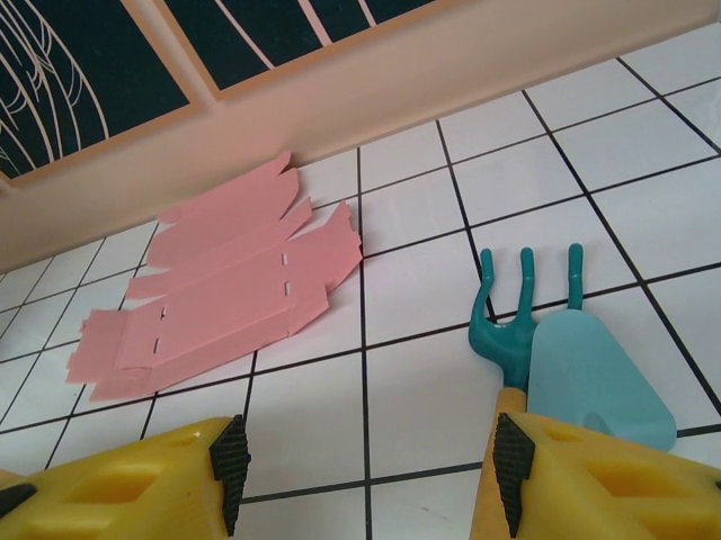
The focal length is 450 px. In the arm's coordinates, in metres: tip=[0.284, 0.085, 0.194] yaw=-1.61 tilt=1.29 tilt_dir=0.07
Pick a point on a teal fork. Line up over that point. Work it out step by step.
Teal fork: at (514, 341)
Spot straight below the gripper: below the picture
Gap right in the picture ≈ 0.037 m
Gap up in the picture ≈ 0.138 m
Picture right, in the arm's axes = (cos(yaw), sin(yaw)) = (cos(-1.61), sin(-1.61)) = (-0.039, -0.999)
Picture up, in the arm's axes = (-sin(yaw), cos(yaw)) = (0.999, -0.039)
Move = gap right × picture right + gap up × picture up = 0.037 × (-0.039, -0.999) + 0.138 × (0.999, -0.039) = (0.136, -0.042) m
Goal = tip + move = (0.284, 0.085) + (0.136, -0.042) = (0.420, 0.043) m
Distance to move = √(0.136² + (-0.042)²) = 0.142 m
Lined up before the move (within 0.02 m)? 0.142 ≥ 0.02, so no
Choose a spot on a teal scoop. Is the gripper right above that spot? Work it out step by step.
Teal scoop: at (592, 384)
Spot straight below the gripper: below the picture
Gap right in the picture ≈ 0.071 m
Gap up in the picture ≈ 0.095 m
Picture right, in the arm's axes = (cos(yaw), sin(yaw)) = (cos(-1.61), sin(-1.61)) = (-0.039, -0.999)
Picture up, in the arm's axes = (-sin(yaw), cos(yaw)) = (0.999, -0.039)
Move = gap right × picture right + gap up × picture up = 0.071 × (-0.039, -0.999) + 0.095 × (0.999, -0.039) = (0.092, -0.075) m
Goal = tip + move = (0.284, 0.085) + (0.092, -0.075) = (0.376, 0.010) m
Distance to move = √(0.092² + (-0.075)²) = 0.119 m
Lined up (within 0.02 m)? 0.119 ≥ 0.02, so no
